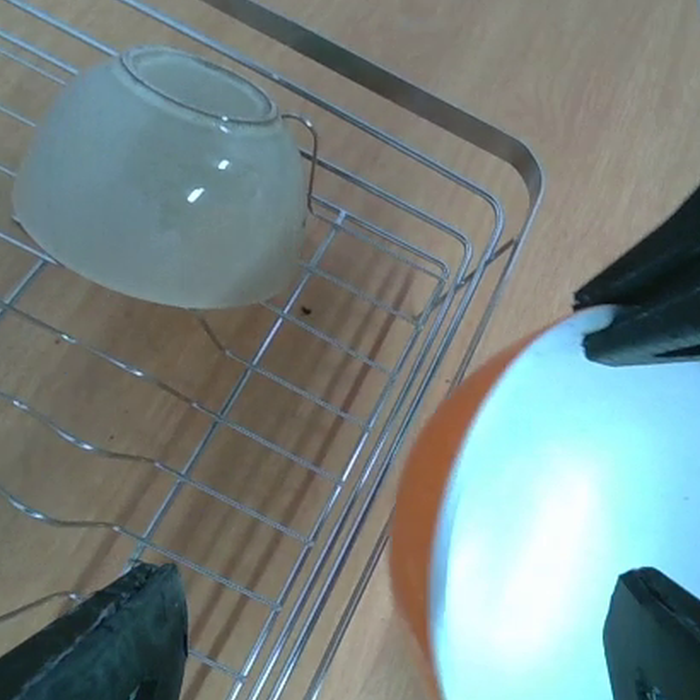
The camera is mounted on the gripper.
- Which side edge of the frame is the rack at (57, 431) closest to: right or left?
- left
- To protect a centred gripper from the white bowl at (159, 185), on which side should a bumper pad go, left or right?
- left
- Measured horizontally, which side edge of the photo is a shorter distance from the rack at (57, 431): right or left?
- left
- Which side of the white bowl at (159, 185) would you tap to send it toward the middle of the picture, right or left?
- left
